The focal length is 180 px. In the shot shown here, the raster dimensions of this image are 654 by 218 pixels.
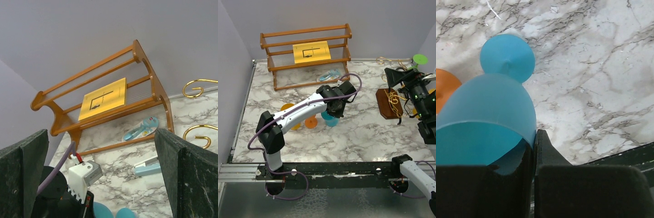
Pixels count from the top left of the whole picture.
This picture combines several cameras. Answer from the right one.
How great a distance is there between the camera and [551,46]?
252mm

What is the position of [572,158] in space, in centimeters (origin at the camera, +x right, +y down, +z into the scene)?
(5.3, 9.6, 34.4)

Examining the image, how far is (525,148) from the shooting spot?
0.327 feet

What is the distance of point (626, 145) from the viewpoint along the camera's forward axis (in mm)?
339

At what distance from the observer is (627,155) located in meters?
0.350

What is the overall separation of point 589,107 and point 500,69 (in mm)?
155

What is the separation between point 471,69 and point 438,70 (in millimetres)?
47

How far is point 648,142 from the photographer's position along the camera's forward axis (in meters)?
0.338

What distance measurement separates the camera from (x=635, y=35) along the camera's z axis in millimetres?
252

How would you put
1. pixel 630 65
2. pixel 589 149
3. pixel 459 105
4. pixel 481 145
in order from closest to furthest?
pixel 459 105 < pixel 481 145 < pixel 630 65 < pixel 589 149

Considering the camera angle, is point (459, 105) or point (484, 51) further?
point (484, 51)

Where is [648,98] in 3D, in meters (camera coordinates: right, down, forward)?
(0.173, -0.019, 0.297)

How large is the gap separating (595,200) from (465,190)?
23 millimetres

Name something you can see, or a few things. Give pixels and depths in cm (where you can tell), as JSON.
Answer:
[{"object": "blue wine glass", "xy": [484, 109]}, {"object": "bench", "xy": [616, 68], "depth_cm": 27.2}]

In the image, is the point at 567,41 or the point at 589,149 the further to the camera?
the point at 589,149

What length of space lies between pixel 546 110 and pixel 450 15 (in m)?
0.187

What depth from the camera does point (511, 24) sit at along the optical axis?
0.238 m

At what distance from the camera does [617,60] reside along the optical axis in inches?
10.51
